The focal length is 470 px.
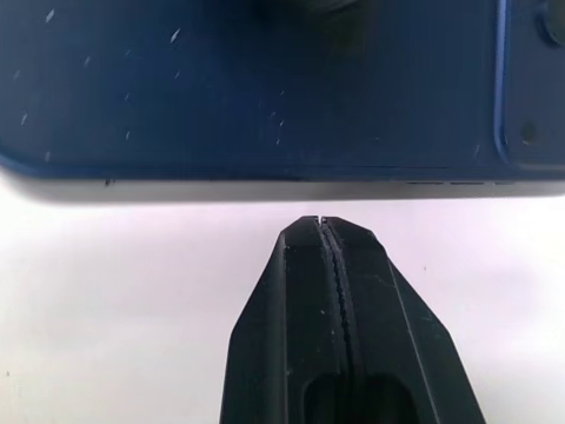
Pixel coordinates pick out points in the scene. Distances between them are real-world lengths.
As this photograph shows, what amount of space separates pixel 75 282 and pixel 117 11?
2.47 inches

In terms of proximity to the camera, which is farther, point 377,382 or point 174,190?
point 174,190

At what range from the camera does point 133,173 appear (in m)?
0.110

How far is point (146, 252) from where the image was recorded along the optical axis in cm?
11.3

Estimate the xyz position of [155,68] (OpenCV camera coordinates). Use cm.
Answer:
(-3.0, -3.4, 10.8)

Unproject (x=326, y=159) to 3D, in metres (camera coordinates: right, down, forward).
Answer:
(0.011, -0.014, 0.120)

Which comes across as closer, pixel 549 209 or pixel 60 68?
pixel 60 68

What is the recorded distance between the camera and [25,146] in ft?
0.331

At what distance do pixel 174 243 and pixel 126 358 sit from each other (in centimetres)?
2.9

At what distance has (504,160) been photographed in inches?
5.74

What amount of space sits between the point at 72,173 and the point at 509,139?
0.414 feet

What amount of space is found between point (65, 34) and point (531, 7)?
137 millimetres

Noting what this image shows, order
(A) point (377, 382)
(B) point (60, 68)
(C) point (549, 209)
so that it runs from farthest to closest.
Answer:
(C) point (549, 209)
(B) point (60, 68)
(A) point (377, 382)

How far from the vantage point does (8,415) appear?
0.102 m

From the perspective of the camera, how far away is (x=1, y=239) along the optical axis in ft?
0.339

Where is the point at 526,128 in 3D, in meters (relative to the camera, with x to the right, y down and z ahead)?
(0.078, -0.026, 0.147)

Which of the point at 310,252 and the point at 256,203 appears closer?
the point at 310,252

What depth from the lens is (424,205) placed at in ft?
0.467

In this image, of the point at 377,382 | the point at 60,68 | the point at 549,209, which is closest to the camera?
the point at 377,382

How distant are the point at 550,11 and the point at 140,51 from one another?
12.9 centimetres

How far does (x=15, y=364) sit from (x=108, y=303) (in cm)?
2.3

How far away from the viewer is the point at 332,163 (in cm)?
12.0

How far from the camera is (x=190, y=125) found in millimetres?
112
